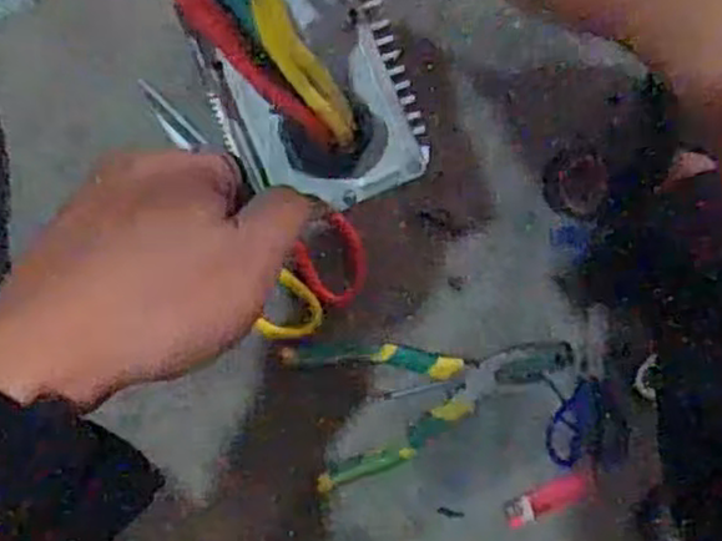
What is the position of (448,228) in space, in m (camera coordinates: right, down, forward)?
(0.070, -0.033, 0.718)

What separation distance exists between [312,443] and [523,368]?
0.180 metres

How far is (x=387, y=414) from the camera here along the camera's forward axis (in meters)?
0.728

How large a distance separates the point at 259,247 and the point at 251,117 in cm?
6.9

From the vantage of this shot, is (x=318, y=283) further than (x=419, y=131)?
Yes

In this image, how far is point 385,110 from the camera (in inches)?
14.30

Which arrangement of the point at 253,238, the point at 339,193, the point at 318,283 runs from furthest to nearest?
the point at 318,283 → the point at 339,193 → the point at 253,238

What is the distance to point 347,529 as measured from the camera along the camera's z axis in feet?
2.376

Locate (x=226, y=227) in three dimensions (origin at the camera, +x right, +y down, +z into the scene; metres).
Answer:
(-0.045, -0.014, 0.303)

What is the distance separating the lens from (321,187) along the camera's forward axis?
0.358 metres

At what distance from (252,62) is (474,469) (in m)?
0.521

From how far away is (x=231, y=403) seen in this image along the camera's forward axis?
2.336ft

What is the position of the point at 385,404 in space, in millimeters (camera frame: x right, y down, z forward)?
(20, 108, 727)

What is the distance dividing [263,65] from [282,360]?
0.441 meters

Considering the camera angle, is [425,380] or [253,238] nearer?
[253,238]

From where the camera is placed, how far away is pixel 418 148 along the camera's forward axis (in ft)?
1.207

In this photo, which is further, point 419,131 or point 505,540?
point 505,540

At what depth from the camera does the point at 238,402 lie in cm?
71.1

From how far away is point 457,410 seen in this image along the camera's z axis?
732 mm

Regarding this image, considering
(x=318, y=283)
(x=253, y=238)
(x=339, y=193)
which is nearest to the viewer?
(x=253, y=238)

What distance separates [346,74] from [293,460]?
42.8 centimetres

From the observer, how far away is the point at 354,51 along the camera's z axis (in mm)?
358
